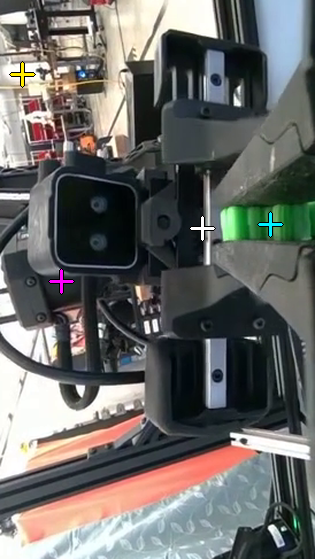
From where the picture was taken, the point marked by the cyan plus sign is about 3.7 inches away.
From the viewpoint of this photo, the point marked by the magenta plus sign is 9.1 inches away.
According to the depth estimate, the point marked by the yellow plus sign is 181.0 inches from the camera.
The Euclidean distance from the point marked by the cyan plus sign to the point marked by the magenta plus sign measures 6.5 inches.
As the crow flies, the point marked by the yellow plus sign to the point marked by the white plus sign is 212.0 inches.
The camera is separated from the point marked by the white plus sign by 7.0 inches.
